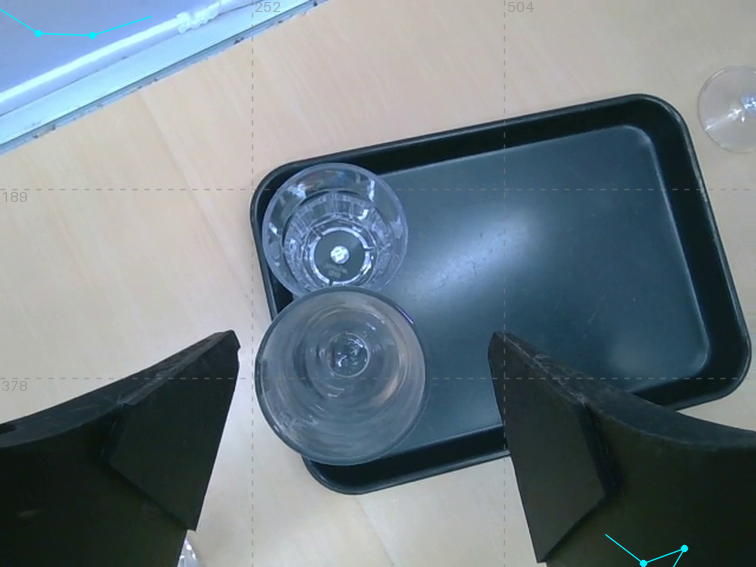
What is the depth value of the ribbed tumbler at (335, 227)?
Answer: 0.353 metres.
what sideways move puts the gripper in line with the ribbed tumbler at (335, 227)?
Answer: Left 0.028 metres.
